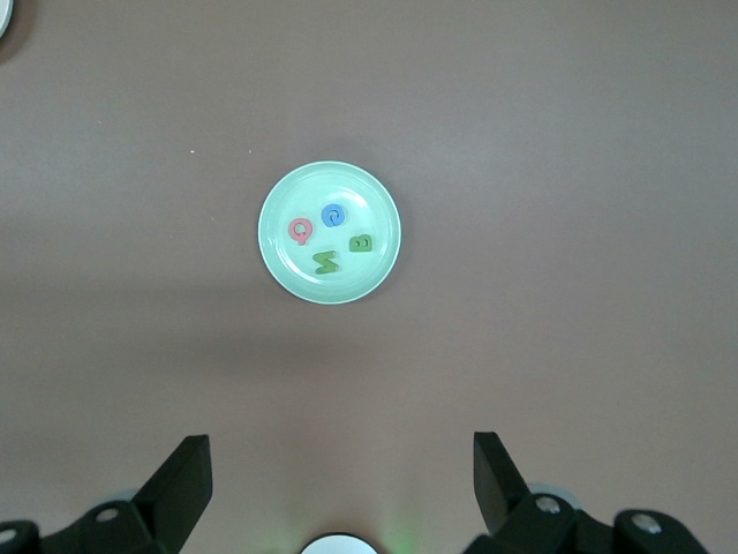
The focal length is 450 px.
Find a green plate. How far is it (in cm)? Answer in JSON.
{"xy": [329, 219], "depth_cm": 63.6}
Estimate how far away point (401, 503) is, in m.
0.71
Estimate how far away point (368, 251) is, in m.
0.64
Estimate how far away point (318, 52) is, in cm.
60.8
